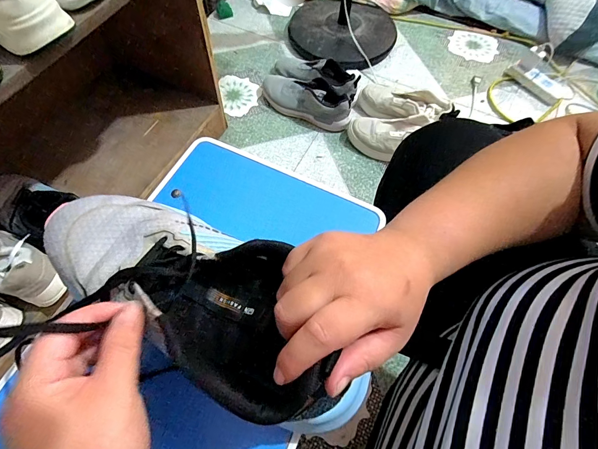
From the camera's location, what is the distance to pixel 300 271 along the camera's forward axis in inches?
8.22

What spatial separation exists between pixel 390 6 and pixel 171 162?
99.3 cm

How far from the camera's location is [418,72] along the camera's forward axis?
1.086 m

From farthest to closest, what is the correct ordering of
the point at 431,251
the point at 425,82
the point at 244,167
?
the point at 425,82 → the point at 244,167 → the point at 431,251

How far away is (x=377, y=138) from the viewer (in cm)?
90.5

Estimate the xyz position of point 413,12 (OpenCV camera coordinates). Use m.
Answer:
(0.412, -0.770, 1.197)

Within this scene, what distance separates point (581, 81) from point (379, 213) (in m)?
1.122

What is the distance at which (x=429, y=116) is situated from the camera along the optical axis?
89.6cm

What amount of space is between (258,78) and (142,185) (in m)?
0.576

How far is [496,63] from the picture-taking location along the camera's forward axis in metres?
1.071

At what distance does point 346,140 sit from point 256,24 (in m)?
0.646

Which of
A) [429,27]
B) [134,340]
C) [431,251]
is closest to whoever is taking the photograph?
[134,340]

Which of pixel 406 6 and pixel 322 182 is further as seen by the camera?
pixel 406 6

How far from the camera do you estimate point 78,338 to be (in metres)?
0.184

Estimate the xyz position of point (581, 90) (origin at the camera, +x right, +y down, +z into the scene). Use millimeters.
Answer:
(861, -412, 1044)

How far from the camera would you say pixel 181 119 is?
84.2cm

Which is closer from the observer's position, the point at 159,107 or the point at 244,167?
the point at 244,167

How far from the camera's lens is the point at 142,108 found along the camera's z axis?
848mm

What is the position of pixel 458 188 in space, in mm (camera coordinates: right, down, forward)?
(128, -29, 273)

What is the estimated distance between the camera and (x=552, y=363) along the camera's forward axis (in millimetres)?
217

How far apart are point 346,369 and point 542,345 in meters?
0.134

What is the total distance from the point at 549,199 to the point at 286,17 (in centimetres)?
125.1

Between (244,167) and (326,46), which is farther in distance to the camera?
(326,46)
